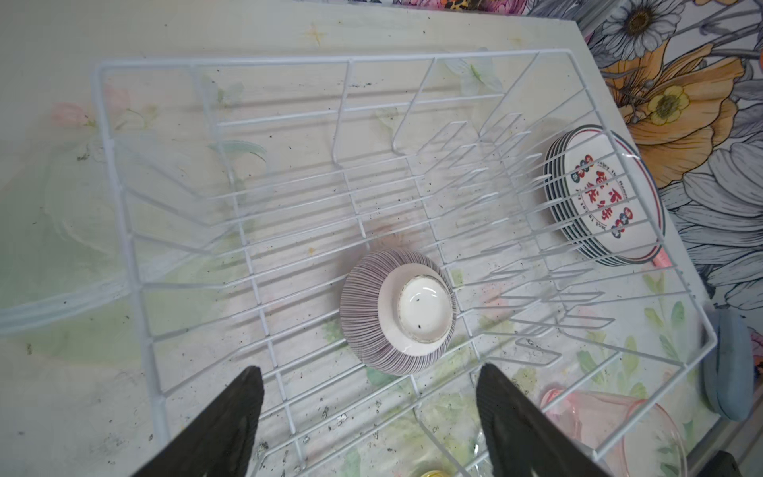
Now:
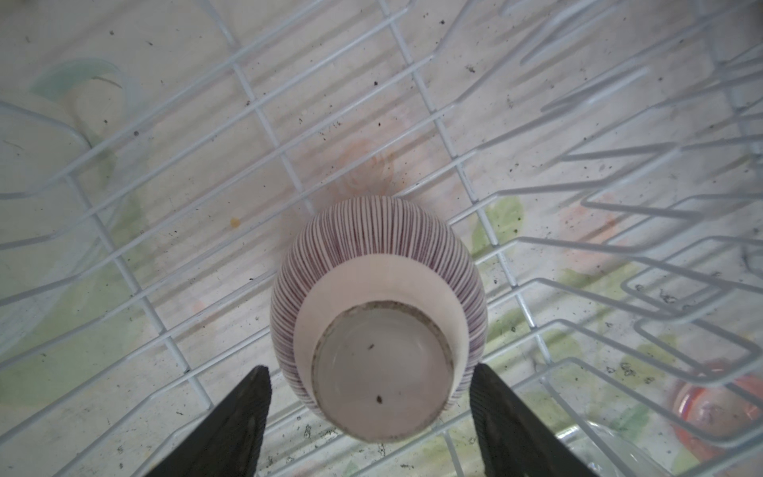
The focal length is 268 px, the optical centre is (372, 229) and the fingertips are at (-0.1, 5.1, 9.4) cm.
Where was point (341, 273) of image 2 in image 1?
[406, 266]
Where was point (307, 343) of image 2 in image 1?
[396, 288]
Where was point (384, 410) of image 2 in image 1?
[422, 331]
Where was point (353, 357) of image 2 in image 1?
[410, 304]
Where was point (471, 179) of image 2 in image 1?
[443, 253]
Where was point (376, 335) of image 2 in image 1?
[421, 294]
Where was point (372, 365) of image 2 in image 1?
[419, 307]
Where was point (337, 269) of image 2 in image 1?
[404, 265]
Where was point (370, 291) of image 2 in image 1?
[423, 272]
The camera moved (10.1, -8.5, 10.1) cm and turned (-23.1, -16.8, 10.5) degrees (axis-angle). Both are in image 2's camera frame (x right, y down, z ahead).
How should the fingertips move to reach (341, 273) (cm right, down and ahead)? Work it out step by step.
In image 1: (406, 266)
Lens distortion: small
With the camera's turn undone = (406, 266) rotated by (23.1, 16.8, -10.5) degrees = (491, 138)
Shift in x = 491 - 341 = 150 px
Pixels from centre = 491 - 372 = 119 px
Depth = (focal length * move right - pixels from centre * move ahead) / shift = (268 * 10.1 - 119 * 10.1) / 150 = (2706.8 - 1201.9) / 150 = 1504.9 / 150 = 10.0 cm
Right of the camera ≈ -1.1 cm
Down from the camera ≈ 1.5 cm
Offset = (right, down, depth) - fingertips = (-1.1, 1.5, 10.0) - (-0.1, 5.1, 9.4) = (-1.0, -3.6, 0.6) cm
If I closed now, would that point be between the fingertips? no
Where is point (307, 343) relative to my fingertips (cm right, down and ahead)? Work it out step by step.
In image 1: (396, 288)
Lens distortion: small
With the camera's turn undone = (396, 288) rotated by (23.1, 16.8, -10.5) degrees = (481, 165)
Shift in y = 165 - 343 = -178 px
Pixels from centre = 165 - 229 = -64 px
Depth = (focal length * move down - pixels from centre * move ahead) / shift = (268 * (-8.5) - (-64) * 10.1) / (-178) = (-2278 - (-646.4)) / (-178) = -1631.6 / (-178) = 9.2 cm
Right of the camera ≈ -2.2 cm
Down from the camera ≈ 3.6 cm
Offset = (right, down, depth) - fingertips = (-2.2, 3.6, 9.2) - (-0.1, 5.1, 9.4) = (-2.1, -1.5, -0.2) cm
If I closed now, would that point be between the fingertips? maybe
